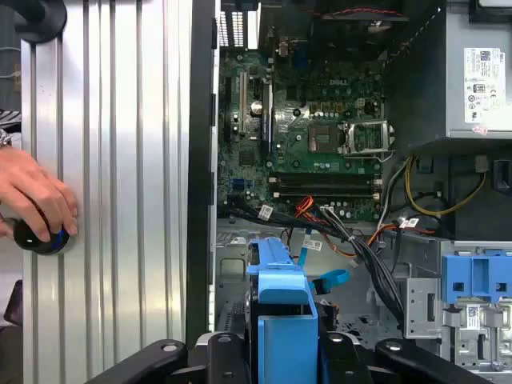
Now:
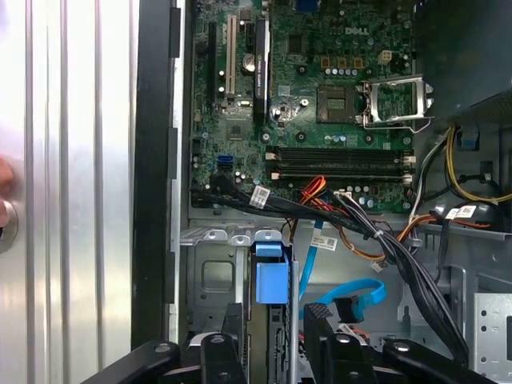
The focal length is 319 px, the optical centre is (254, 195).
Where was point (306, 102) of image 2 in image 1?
[300, 137]
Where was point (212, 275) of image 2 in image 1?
[228, 269]
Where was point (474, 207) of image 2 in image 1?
[417, 220]
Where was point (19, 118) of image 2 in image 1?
[78, 148]
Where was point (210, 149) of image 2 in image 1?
[226, 173]
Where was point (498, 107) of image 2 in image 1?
[436, 148]
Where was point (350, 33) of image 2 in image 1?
[333, 84]
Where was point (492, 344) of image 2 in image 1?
[418, 311]
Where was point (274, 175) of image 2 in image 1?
[275, 194]
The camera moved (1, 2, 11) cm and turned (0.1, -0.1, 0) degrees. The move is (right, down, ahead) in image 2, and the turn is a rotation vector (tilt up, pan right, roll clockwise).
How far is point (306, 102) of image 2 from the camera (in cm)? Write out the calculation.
Match in image 1: (300, 137)
Lens distortion: small
Without the rotation = (300, 137) rotated by (-0.1, 0.1, 0) degrees = (301, 138)
Disparity in y = 138 - 102 = 36 px
Pixels from centre = 138 - 195 = -57 px
Depth = (focal length * move down - pixels from centre * move ahead) / disparity = (319 * 2 - (-57) * 11) / 36 = (638 - (-627)) / 36 = 1265 / 36 = 35.1 cm
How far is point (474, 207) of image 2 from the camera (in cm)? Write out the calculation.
Match in image 1: (417, 220)
Lens distortion: small
Without the rotation = (417, 220) rotated by (-0.1, 0.1, 0) degrees = (418, 221)
Disparity in x = 418 - 474 = -56 px
Pixels from centre = 418 - 254 = 164 px
Depth = (focal length * move right - pixels from centre * move ahead) / disparity = (319 * 1 - 164 * 11) / (-56) = (319 - 1804) / (-56) = -1485 / (-56) = 26.5 cm
